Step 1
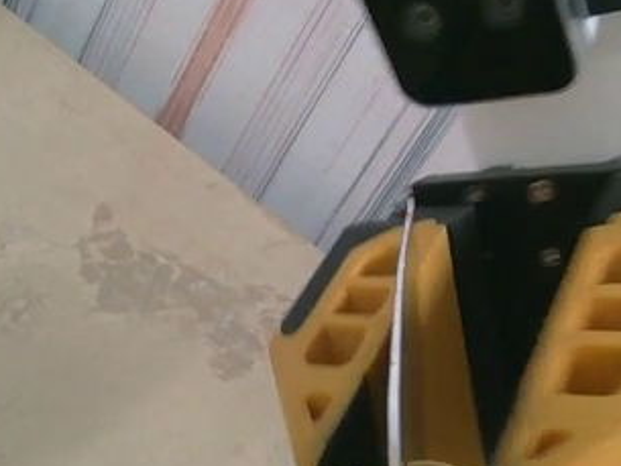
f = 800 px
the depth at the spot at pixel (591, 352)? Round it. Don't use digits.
Twelve centimetres
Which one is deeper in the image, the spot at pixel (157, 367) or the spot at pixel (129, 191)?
The spot at pixel (129, 191)
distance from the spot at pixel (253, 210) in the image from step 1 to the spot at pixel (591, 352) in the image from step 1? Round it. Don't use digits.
Sixty centimetres
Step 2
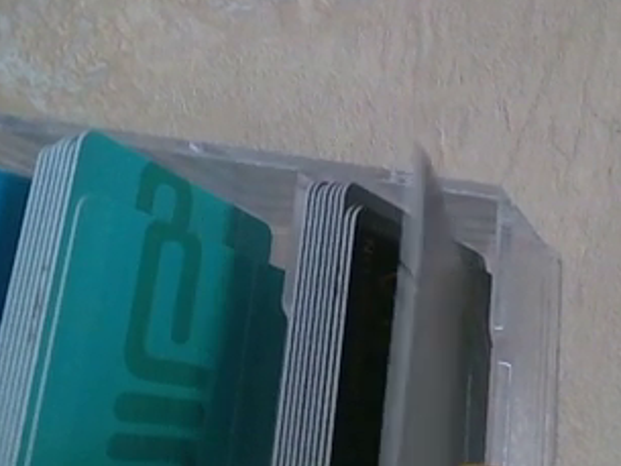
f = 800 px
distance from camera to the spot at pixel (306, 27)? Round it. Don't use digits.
Nineteen centimetres
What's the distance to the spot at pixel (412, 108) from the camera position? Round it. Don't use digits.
Eighteen centimetres
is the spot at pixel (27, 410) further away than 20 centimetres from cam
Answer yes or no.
No
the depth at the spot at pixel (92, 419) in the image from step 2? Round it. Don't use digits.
Eleven centimetres
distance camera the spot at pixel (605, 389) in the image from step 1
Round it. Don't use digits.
Twelve centimetres
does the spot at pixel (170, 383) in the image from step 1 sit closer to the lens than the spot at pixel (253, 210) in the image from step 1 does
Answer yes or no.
Yes
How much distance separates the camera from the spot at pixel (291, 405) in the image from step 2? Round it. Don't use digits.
Twelve centimetres
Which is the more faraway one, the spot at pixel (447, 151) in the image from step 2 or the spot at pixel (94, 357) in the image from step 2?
The spot at pixel (447, 151) in the image from step 2
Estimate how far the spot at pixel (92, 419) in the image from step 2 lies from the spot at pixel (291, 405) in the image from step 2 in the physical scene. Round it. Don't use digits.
Three centimetres
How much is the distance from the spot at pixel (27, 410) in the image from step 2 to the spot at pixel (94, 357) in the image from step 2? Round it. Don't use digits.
One centimetre
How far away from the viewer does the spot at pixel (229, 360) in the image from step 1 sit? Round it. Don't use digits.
Fifty-four centimetres
